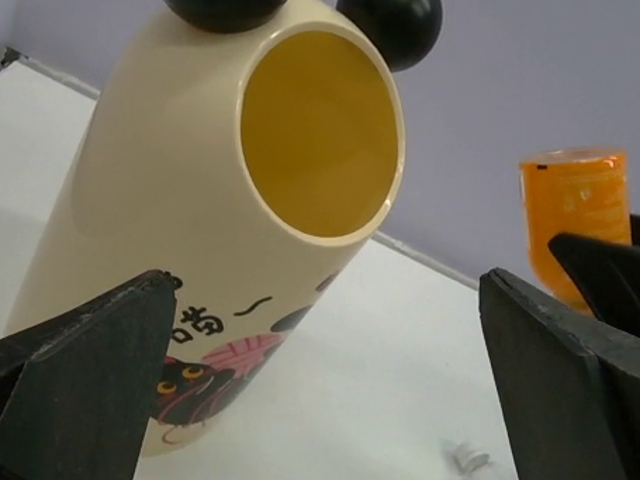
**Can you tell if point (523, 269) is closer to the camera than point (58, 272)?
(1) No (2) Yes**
1

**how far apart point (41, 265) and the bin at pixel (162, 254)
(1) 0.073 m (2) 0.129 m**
2

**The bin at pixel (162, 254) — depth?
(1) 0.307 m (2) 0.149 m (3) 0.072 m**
1

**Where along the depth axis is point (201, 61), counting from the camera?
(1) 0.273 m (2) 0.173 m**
1

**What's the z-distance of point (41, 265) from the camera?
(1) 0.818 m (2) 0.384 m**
2

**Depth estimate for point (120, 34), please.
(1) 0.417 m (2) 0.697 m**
2

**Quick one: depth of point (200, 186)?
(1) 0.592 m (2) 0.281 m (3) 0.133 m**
2

